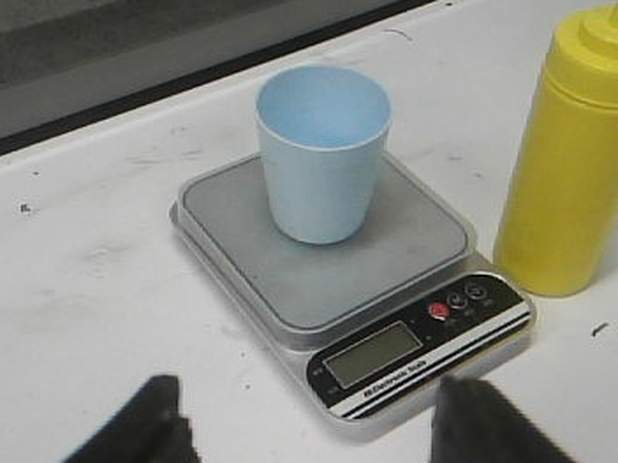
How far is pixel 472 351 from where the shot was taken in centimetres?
47.4

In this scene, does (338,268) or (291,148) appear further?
(338,268)

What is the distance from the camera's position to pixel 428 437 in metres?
0.455

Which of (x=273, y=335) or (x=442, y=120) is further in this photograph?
(x=442, y=120)

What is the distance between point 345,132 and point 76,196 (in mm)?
201

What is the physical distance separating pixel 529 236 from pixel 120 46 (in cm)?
31.5

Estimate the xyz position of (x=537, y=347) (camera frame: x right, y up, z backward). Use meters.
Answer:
(0.134, -0.068, -0.503)

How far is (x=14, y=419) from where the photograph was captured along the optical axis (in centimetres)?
45.9

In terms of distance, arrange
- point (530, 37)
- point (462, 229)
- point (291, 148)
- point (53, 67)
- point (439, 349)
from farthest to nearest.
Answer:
point (530, 37) > point (53, 67) > point (462, 229) > point (439, 349) > point (291, 148)

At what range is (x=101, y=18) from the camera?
593mm

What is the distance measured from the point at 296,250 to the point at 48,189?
19.6 centimetres

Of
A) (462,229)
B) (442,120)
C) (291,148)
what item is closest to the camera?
(291,148)

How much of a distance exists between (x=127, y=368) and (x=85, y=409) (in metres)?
0.033

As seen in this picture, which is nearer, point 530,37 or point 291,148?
point 291,148

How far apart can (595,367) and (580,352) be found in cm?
1.2

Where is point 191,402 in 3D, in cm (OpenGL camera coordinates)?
(-6.4, -9.3, -46.9)

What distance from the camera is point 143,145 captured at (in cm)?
62.8

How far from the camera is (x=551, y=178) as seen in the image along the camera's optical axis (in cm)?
47.1

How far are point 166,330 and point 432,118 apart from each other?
27.9cm

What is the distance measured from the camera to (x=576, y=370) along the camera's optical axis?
0.492 m

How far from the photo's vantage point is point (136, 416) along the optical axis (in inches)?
4.06

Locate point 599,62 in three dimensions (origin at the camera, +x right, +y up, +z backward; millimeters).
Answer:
(142, 82, -422)

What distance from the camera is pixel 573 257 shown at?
508mm
